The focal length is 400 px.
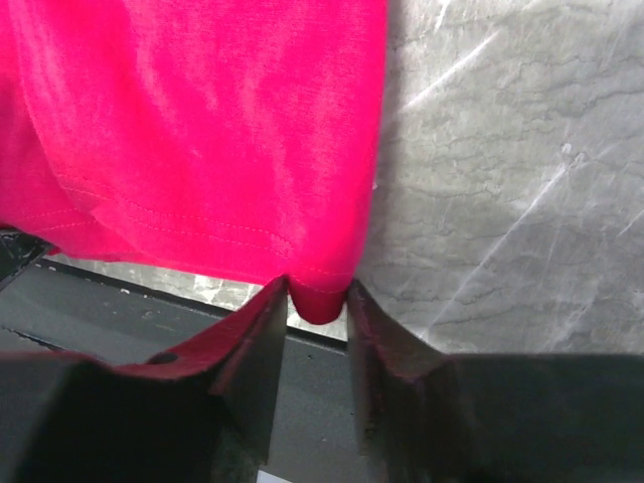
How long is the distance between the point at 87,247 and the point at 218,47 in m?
0.112

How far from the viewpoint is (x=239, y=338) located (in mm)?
88

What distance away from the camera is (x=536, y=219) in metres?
0.117

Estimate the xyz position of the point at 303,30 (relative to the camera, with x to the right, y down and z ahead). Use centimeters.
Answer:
(-0.7, -5.7, 10.8)

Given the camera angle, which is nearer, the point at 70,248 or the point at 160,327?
the point at 70,248

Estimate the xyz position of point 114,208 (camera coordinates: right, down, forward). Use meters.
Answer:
(-0.085, -0.012, 0.155)

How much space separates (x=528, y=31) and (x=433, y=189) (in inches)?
1.88

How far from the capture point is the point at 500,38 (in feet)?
0.324

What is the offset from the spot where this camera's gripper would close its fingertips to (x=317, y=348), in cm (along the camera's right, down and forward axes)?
(0.0, 3.0, 2.5)

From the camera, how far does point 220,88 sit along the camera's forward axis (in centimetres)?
12.4

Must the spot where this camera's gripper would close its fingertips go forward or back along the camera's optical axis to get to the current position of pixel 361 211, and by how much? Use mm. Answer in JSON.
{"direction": "back", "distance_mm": 22}

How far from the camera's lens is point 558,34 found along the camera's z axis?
3.71 inches

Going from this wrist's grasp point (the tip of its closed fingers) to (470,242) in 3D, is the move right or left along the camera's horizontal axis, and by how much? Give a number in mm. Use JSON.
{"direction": "right", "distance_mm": 51}

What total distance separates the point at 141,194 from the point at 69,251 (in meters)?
0.063

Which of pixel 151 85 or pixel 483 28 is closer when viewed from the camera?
pixel 483 28

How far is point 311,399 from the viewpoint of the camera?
19.2 cm

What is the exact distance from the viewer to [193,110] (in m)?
0.130

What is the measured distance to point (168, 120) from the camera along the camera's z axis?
0.437ft

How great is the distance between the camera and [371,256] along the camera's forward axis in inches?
5.64

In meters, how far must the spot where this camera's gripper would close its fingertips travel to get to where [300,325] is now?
0.032

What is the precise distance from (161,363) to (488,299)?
10.6 cm

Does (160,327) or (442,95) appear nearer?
(442,95)

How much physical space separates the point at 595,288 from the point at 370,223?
0.237 feet

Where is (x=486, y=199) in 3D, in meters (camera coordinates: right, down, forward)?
(0.047, -0.012, 0.119)

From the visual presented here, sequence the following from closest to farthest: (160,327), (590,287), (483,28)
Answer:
(483,28), (590,287), (160,327)

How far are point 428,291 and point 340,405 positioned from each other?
80 mm

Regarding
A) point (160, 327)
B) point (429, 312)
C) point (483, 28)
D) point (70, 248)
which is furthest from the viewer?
point (160, 327)
